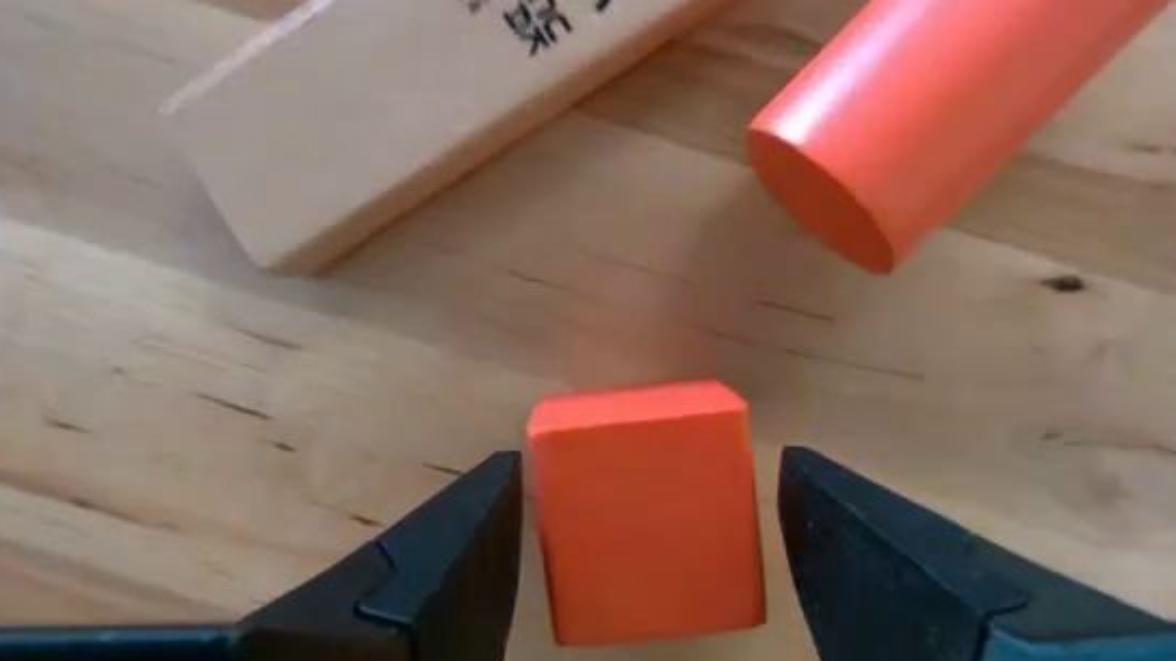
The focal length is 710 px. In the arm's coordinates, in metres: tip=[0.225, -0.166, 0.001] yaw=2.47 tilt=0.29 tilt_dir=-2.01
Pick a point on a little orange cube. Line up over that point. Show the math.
Little orange cube: pixel (644, 510)
Spot straight below the gripper: (659, 478)
Offset right in the picture ≈ -0.002 m
Offset up in the picture ≈ 0.000 m
Picture right, in the arm's axes = (cos(yaw), sin(yaw)) = (cos(2.47), sin(2.47)) = (-0.783, 0.622)
Picture up, in the arm's axes = (-sin(yaw), cos(yaw)) = (-0.622, -0.783)
Move = offset right × picture right + offset up × picture up = -0.002 × (-0.783, 0.622) + 0.000 × (-0.622, -0.783) = (0.002, -0.001) m
Target = tip + move = (0.225, -0.166) + (0.002, -0.001) = (0.227, -0.167) m
Length of the move = √(0.002² + (-0.001)²) = 0.002 m
Lined up before the move (within 0.02 m)? 0.002 < 0.02, so yes
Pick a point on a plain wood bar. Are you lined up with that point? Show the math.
Plain wood bar: pixel (453, 79)
Spot straight below the gripper: (659, 478)
Offset right in the picture ≈ -0.030 m
Offset up in the picture ≈ 0.059 m
Picture right, in the arm's axes = (cos(yaw), sin(yaw)) = (cos(2.47), sin(2.47)) = (-0.783, 0.622)
Picture up, in the arm's axes = (-sin(yaw), cos(yaw)) = (-0.622, -0.783)
Move = offset right × picture right + offset up × picture up = -0.030 × (-0.783, 0.622) + 0.059 × (-0.622, -0.783) = (-0.013, -0.065) m
Target = tip + move = (0.225, -0.166) + (-0.013, -0.065) = (0.212, -0.231) m
Length of the move = √((-0.013)² + (-0.065)²) = 0.066 m
Lined up (within 0.02 m)? 0.066 ≥ 0.02, so no
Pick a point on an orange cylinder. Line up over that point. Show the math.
Orange cylinder: pixel (962, 87)
Spot straight below the gripper: (659, 478)
Offset right in the picture ≈ 0.039 m
Offset up in the picture ≈ 0.055 m
Picture right, in the arm's axes = (cos(yaw), sin(yaw)) = (cos(2.47), sin(2.47)) = (-0.783, 0.622)
Picture up, in the arm's axes = (-sin(yaw), cos(yaw)) = (-0.622, -0.783)
Move = offset right × picture right + offset up × picture up = 0.039 × (-0.783, 0.622) + 0.055 × (-0.622, -0.783) = (-0.065, -0.019) m
Target = tip + move = (0.225, -0.166) + (-0.065, -0.019) = (0.160, -0.185) m
Length of the move = √((-0.065)² + (-0.019)²) = 0.068 m
Lined up before the move (within 0.02 m)? 0.068 ≥ 0.02, so no
